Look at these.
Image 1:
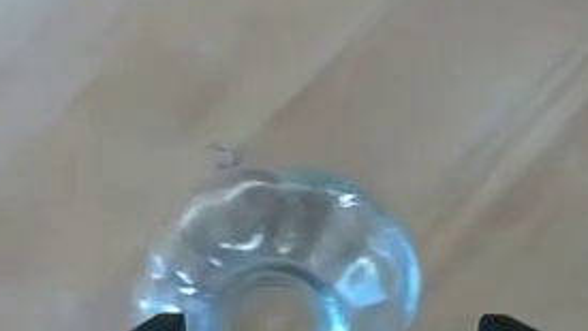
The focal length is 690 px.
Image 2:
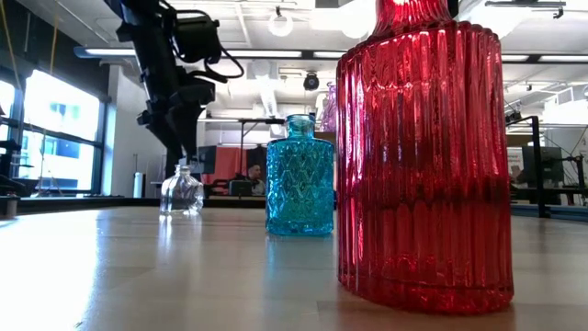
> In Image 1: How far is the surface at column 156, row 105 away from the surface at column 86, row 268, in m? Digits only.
0.05
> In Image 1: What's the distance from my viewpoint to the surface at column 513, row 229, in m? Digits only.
0.21
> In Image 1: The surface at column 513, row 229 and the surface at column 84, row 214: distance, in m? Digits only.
0.13
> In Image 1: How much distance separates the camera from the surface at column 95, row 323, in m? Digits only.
0.20
